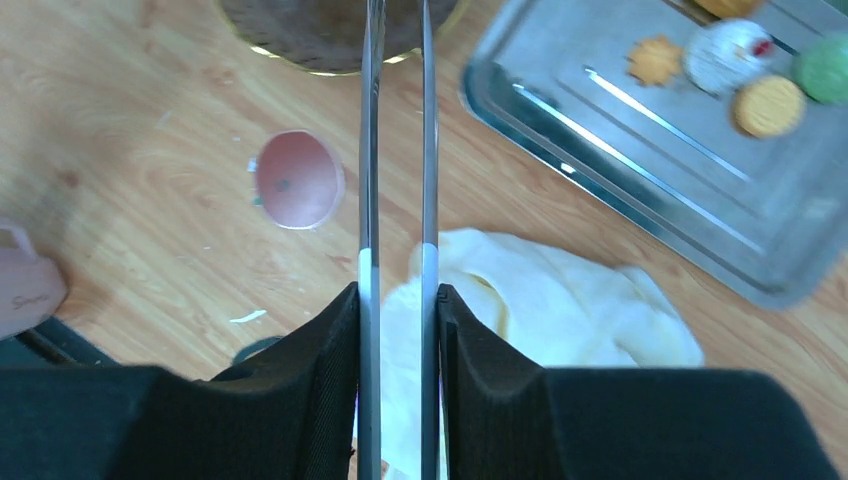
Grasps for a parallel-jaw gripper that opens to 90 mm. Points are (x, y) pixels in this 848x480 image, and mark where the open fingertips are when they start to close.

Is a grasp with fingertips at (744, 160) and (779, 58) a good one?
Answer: Yes

